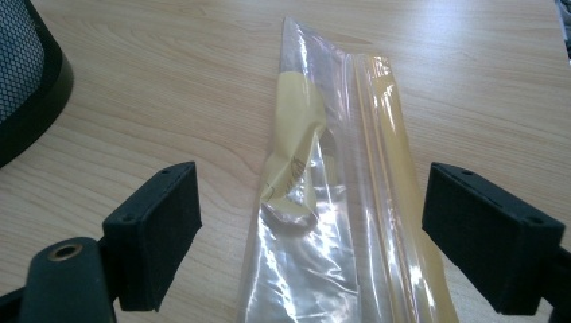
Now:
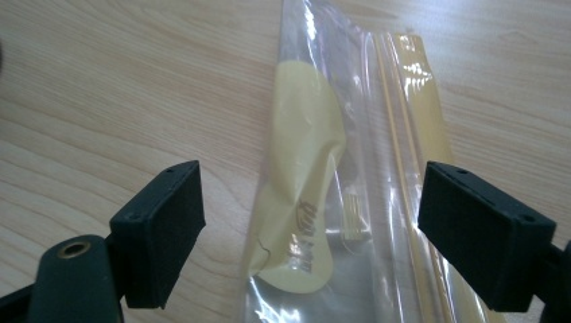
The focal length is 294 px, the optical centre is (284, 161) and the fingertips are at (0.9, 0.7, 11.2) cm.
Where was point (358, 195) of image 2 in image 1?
[335, 159]
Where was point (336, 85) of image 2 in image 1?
[320, 88]
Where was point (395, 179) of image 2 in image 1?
[364, 153]
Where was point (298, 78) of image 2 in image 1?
[293, 82]
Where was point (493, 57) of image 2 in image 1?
[441, 69]
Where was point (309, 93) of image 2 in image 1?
[300, 92]
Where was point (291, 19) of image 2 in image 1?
[288, 44]
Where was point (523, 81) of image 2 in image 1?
[463, 86]
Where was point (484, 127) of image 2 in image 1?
[431, 118]
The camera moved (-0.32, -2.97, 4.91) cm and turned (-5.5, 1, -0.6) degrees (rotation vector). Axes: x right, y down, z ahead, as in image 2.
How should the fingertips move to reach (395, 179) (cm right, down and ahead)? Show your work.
Same point in image 1: (364, 153)
Lens distortion: small
Corrected for the turn = (364, 153) rotated by (5.5, -1, 0.6) degrees = (359, 126)
Parallax in y = 126 - 179 = -53 px
Pixels from centre = 126 - 161 = -35 px
Depth = (focal length * move down - pixels from centre * move ahead) / parallax = (294 * (-2.97) - (-35) * 4.91) / (-53) = (-873.18 - (-171.85)) / (-53) = -701.33 / (-53) = 13.2 cm
Right of the camera = (x - centre x) * depth / focal length = (395 - 284) * 13.2 / 294 = 5.0 cm
Down from the camera = (y - centre y) * depth / focal length = (179 - 161) * 13.2 / 294 = 0.8 cm
Offset = (right, down, depth) - fingertips = (5.0, 0.8, 13.2) - (0.9, 0.7, 11.2) = (4.1, 0.1, 2.0) cm
Would closing now pinch that exact spot? no
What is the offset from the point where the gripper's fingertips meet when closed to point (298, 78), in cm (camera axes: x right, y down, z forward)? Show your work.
Same point in image 1: (293, 82)
Lens distortion: small
Corrected for the turn = (293, 82) rotated by (5.5, -1, 0.6) degrees = (289, 51)
Parallax in y = 51 - 78 = -27 px
Pixels from centre = 51 - 161 = -110 px
Depth = (focal length * move down - pixels from centre * move ahead) / parallax = (294 * (-2.97) - (-110) * 4.91) / (-27) = (-873.18 - (-540.1)) / (-27) = -333.08 / (-27) = 12.3 cm
Right of the camera = (x - centre x) * depth / focal length = (298 - 284) * 12.3 / 294 = 0.6 cm
Down from the camera = (y - centre y) * depth / focal length = (78 - 161) * 12.3 / 294 = -3.5 cm
Offset = (right, down, depth) - fingertips = (0.6, -3.5, 12.3) - (0.9, 0.7, 11.2) = (-0.3, -4.2, 1.1) cm
Would closing now pinch that exact spot? no
